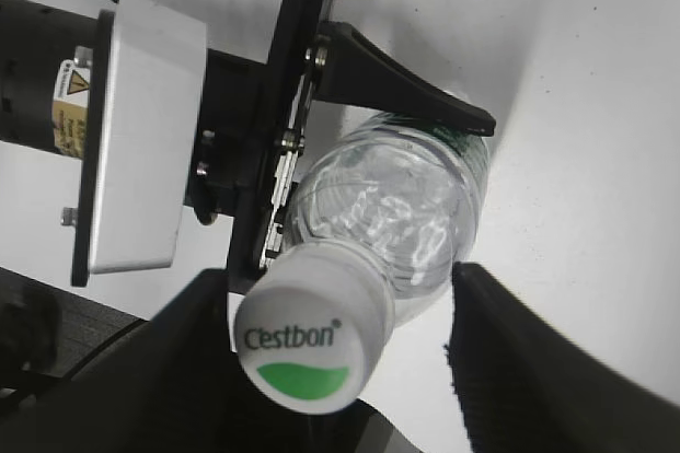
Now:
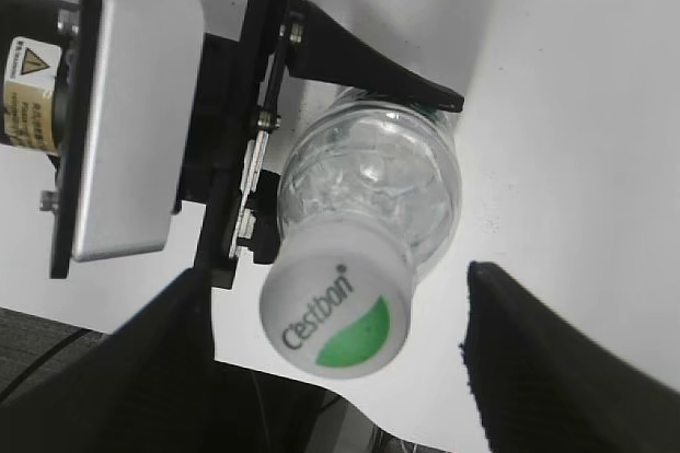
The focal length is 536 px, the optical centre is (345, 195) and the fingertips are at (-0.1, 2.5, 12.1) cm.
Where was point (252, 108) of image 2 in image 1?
[277, 129]
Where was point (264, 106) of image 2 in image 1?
[292, 125]
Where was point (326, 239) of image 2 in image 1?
[295, 274]
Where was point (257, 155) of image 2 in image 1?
[287, 172]
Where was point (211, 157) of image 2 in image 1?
[234, 175]
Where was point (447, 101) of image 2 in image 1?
[476, 125]
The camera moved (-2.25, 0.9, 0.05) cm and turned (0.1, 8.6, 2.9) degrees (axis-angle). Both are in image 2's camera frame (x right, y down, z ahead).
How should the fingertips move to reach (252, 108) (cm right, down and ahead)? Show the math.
Match in image 1: (277, 129)
Lens distortion: small
Corrected for the turn = (277, 129) rotated by (-0.1, -8.6, -2.9) degrees = (190, 134)
Shift in x = 190 − 252 = -62 px
Pixels from centre = 190 − 345 = -155 px
Depth = (focal length × move right − pixels from centre × move ahead) / shift = (536 × (-2.25) − (-155) × 0.05) / (-62) = (-1206 − (-7.75)) / (-62) = -1198.25 / (-62) = 19.3 cm
Right of the camera = (x − centre x) × depth / focal length = (252 − 345) × 19.3 / 536 = -3.3 cm
Down from the camera = (y − centre y) × depth / focal length = (108 − 195) × 19.3 / 536 = -3.1 cm
Offset = (right, down, depth) − fingertips = (-3.3, -3.1, 19.3) − (-0.1, 2.5, 12.1) = (-3.2, -5.6, 7.2) cm
Would the fingertips close on that exact spot? no
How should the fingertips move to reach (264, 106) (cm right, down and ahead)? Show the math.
Match in image 1: (292, 125)
Lens distortion: small
Corrected for the turn = (292, 125) rotated by (-0.1, -8.6, -2.9) degrees = (205, 129)
Shift in x = 205 − 264 = -59 px
Pixels from centre = 205 − 345 = -140 px
Depth = (focal length × move right − pixels from centre × move ahead) / shift = (536 × (-2.25) − (-140) × 0.05) / (-59) = (-1206 − (-7)) / (-59) = -1199 / (-59) = 20.3 cm
Right of the camera = (x − centre x) × depth / focal length = (264 − 345) × 20.3 / 536 = -3.1 cm
Down from the camera = (y − centre y) × depth / focal length = (106 − 195) × 20.3 / 536 = -3.4 cm
Offset = (right, down, depth) − fingertips = (-3.1, -3.4, 20.3) − (-0.1, 2.5, 12.1) = (-3.0, -5.9, 8.2) cm
Would the fingertips close on that exact spot? no
